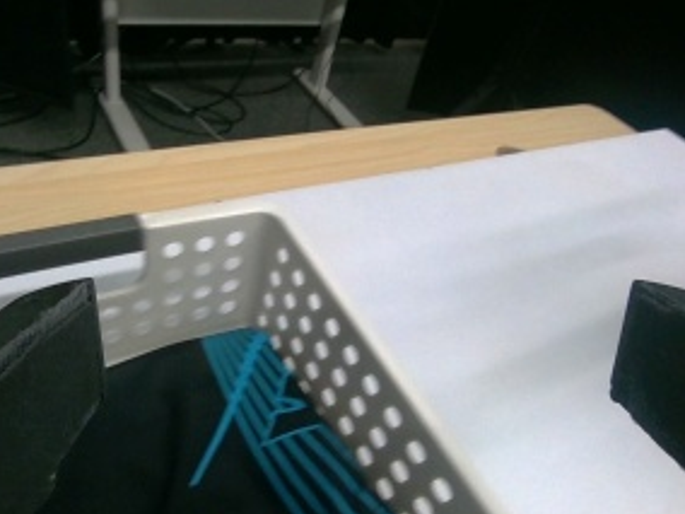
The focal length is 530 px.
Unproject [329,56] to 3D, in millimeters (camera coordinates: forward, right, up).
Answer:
(1833, -49, 698)

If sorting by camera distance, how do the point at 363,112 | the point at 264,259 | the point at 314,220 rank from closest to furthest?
1. the point at 264,259
2. the point at 314,220
3. the point at 363,112

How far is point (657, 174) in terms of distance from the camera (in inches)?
22.54

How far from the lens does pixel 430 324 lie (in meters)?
0.34

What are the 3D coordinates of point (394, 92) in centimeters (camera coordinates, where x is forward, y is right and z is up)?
(207.9, 20.1, 64.4)

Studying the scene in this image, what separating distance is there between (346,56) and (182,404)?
218.7 centimetres

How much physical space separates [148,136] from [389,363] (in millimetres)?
1485

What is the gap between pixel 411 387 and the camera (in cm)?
19.0

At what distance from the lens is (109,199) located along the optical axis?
1.213 feet

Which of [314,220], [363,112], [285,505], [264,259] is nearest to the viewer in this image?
[285,505]

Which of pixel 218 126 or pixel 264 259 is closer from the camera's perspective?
pixel 264 259

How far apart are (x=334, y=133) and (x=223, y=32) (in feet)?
5.69

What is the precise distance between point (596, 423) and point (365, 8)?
2.28 meters

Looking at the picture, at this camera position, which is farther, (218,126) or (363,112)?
(363,112)

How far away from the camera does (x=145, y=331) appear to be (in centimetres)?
25.2

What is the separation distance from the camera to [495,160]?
20.11 inches

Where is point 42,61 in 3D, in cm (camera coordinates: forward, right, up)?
(124.2, -73.8, 48.0)

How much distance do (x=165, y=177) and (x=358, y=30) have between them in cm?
215.6

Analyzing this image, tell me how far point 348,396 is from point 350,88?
194.3 cm

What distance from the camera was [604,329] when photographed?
37.6 cm

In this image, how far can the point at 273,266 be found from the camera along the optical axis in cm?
25.1

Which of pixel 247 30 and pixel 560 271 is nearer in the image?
pixel 560 271

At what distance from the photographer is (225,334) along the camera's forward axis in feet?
0.86
